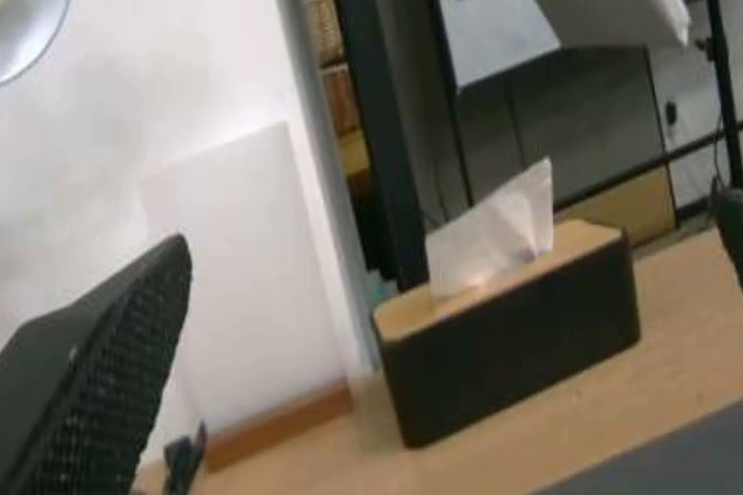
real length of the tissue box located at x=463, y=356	22.0 centimeters
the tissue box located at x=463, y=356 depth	52.3 centimeters
